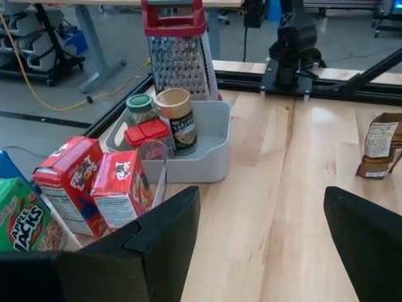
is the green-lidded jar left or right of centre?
Left.
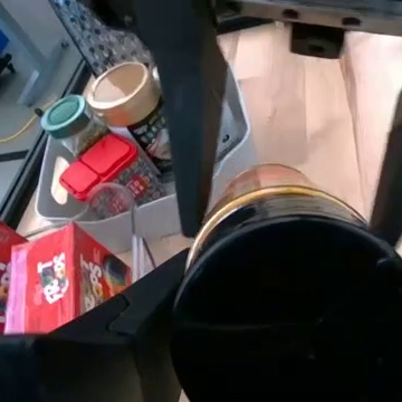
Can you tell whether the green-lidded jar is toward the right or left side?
Left.
